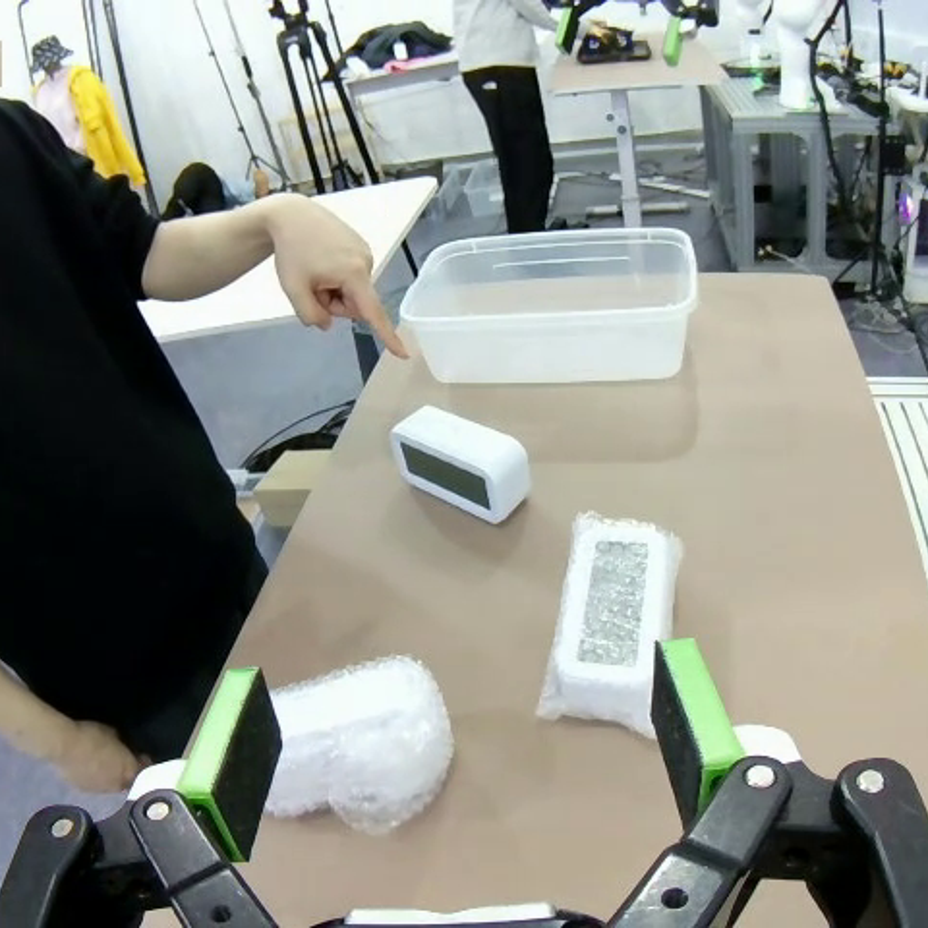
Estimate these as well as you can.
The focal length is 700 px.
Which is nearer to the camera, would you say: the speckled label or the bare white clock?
It looks like the speckled label is nearer.
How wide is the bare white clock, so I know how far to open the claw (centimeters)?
I'd say 8.2 centimeters.
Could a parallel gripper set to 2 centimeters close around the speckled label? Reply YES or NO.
NO
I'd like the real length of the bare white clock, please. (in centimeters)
Estimated 14.0 centimeters.
